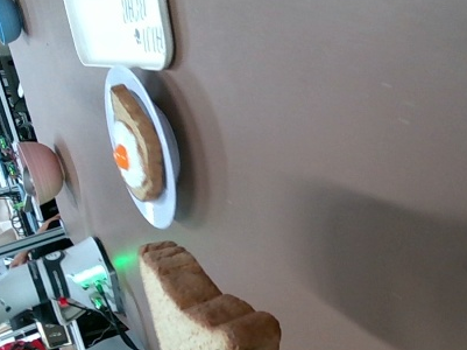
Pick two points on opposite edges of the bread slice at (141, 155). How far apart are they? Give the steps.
Actual span ≈ 13.9 cm
Opposite edges: (130, 93), (150, 199)
Apparent span = √((150 - 130)² + (199 - 93)²) = 108 px
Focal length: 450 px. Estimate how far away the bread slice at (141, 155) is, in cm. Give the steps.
Distance from the camera = focal length · actual span / apparent span = 450 · 13.9 / 108 = 57.9 cm
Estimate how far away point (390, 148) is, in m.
0.289
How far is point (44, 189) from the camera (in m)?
1.305
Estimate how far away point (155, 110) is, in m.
0.507
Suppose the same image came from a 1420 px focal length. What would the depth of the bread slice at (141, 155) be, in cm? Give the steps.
Distance from the camera = focal length · actual span / apparent span = 1420 · 13.9 / 108 = 182.8 cm
